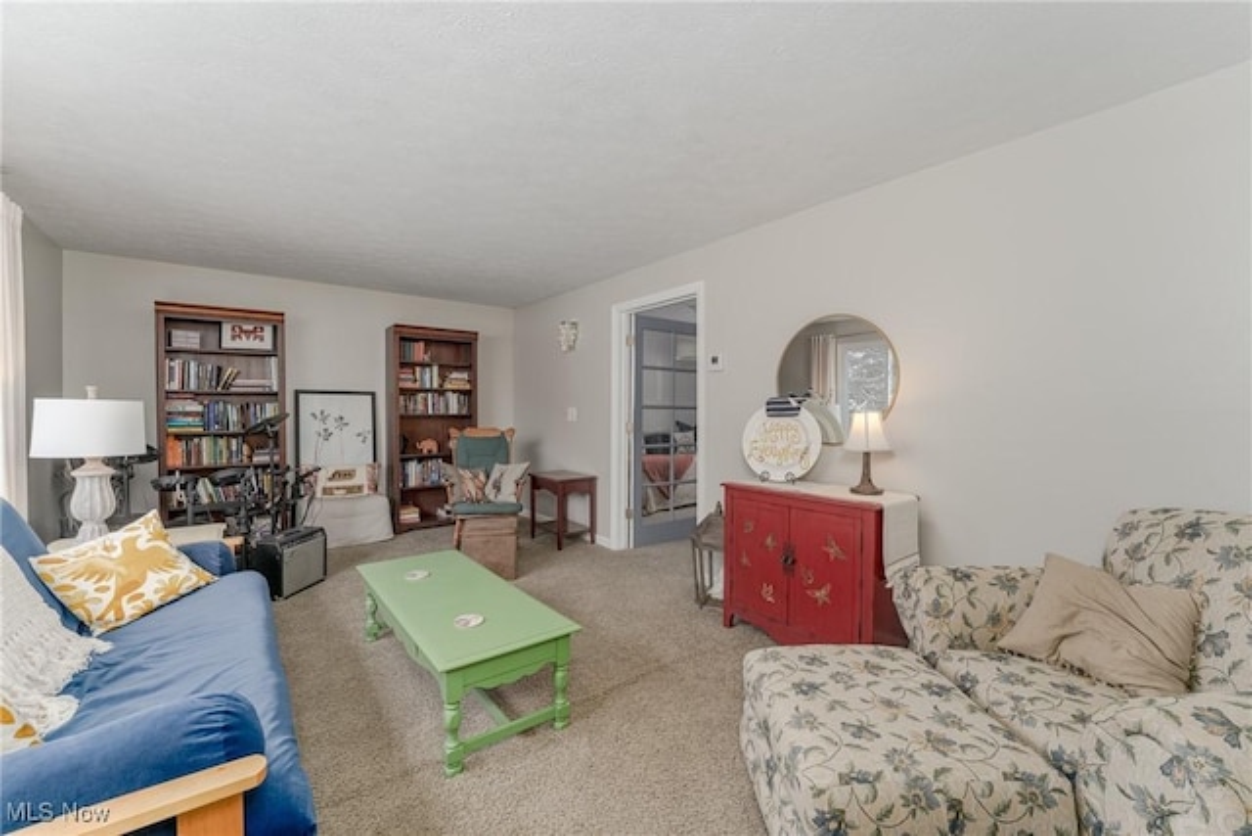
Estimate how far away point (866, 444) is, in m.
2.293
